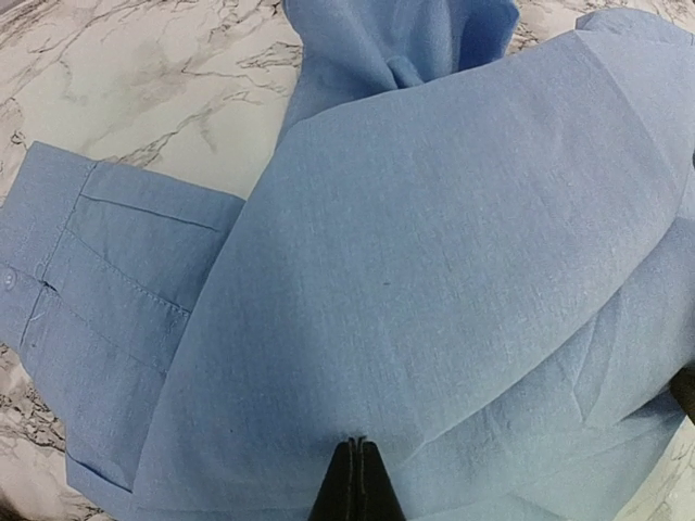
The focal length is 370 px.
- the blue cloth at x=450, y=277 horizontal offset from tool tip (cm): 2.7 to the right
- TCP to the blue cloth at x=450, y=277 along tool axis (cm): 3.4
- the blue cloth at x=450, y=277 offset above or below gripper aim (wrist camera) (cm): 4.0 up
